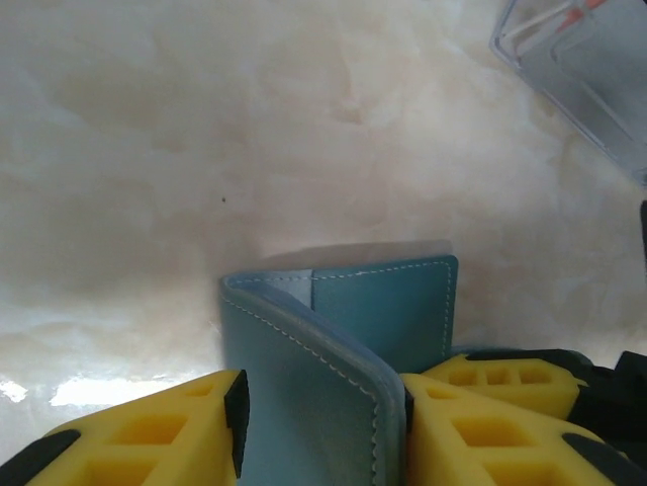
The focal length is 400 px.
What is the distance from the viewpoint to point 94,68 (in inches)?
4.00

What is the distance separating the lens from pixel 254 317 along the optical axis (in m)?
0.107

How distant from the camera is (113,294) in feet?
0.374

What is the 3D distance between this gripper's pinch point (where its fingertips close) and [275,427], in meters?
0.022

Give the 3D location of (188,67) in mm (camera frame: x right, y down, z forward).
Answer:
(-35, -49, 109)

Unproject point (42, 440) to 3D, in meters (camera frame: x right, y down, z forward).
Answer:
(-0.043, 0.030, 0.061)

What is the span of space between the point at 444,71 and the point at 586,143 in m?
0.080

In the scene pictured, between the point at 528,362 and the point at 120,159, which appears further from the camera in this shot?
the point at 528,362

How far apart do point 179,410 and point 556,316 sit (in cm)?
17.8

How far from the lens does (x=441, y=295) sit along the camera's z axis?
0.153 metres

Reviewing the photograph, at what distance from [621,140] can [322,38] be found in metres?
0.136

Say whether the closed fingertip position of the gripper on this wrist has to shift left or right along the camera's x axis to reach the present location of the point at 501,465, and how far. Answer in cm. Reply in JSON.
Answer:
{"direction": "right", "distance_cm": 2.6}

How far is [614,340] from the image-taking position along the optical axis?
204mm

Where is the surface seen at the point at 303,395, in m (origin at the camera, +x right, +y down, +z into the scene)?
(-0.003, 0.035, 0.092)

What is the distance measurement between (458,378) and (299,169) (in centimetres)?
9.5

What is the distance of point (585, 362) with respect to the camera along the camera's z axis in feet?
0.467

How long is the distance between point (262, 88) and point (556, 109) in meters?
0.121

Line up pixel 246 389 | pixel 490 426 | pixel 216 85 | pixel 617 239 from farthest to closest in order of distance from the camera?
pixel 617 239 > pixel 216 85 > pixel 246 389 > pixel 490 426

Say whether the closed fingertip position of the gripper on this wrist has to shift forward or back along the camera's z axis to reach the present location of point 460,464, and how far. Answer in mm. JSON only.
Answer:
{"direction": "back", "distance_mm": 38}

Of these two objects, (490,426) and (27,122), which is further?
(27,122)

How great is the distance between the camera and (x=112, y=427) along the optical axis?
0.065 meters

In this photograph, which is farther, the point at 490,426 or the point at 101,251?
the point at 101,251

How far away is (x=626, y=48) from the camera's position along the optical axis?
0.130 m

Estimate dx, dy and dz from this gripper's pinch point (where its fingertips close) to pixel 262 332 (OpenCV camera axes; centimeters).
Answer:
(-1.5, -1.2, 1.1)

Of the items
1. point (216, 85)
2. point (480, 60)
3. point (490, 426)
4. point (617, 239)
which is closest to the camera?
point (490, 426)

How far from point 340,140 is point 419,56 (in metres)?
0.040

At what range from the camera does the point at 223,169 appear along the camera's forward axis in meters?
0.118
